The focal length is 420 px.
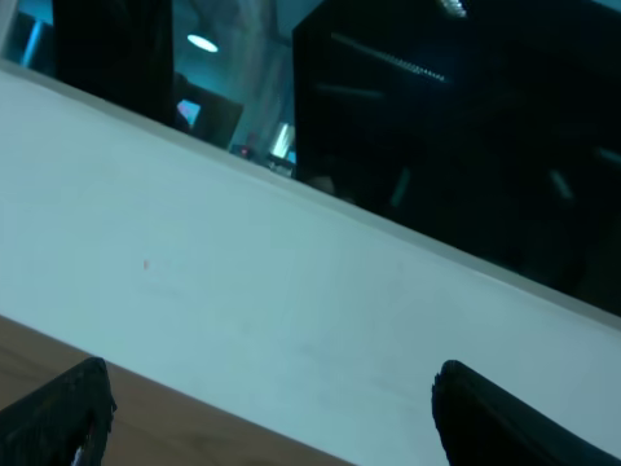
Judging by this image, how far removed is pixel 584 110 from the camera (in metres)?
0.68

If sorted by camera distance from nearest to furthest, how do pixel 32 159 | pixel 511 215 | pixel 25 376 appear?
1. pixel 25 376
2. pixel 32 159
3. pixel 511 215

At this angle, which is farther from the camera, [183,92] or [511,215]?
[511,215]

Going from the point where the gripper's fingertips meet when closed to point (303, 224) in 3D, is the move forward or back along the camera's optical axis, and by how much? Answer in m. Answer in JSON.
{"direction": "forward", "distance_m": 0.532}

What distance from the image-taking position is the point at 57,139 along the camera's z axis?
594mm

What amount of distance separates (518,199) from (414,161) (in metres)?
0.18

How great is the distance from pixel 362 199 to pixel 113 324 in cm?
43.2

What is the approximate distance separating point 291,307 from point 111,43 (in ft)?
1.59

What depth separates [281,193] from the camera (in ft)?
2.04

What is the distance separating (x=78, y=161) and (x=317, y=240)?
0.38 meters

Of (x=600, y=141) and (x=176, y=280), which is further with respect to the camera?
(x=600, y=141)

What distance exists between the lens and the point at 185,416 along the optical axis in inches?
23.34

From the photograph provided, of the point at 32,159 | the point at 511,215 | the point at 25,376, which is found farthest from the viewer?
the point at 511,215

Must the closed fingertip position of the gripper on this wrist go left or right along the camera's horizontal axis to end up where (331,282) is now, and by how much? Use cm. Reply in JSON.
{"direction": "right", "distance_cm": 4.0}

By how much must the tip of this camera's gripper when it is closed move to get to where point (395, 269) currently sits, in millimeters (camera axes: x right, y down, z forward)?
(134, 21, 547)

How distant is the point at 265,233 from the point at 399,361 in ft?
0.93

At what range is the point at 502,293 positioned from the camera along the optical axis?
0.66 metres

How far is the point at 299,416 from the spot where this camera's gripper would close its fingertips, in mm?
615

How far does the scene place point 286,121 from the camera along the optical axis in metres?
0.64

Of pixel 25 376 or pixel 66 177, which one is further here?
pixel 66 177

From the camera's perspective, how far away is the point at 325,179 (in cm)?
65.5

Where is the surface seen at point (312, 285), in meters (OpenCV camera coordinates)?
(0.001, 0.079, 0.636)

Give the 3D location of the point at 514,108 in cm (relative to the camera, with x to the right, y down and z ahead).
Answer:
(31.1, -19.2, 67.1)

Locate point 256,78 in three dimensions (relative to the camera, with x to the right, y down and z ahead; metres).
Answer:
(-0.083, -0.234, 0.632)

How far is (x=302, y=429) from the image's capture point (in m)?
0.66

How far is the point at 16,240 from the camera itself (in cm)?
60.4

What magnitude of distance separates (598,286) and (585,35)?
0.39 m
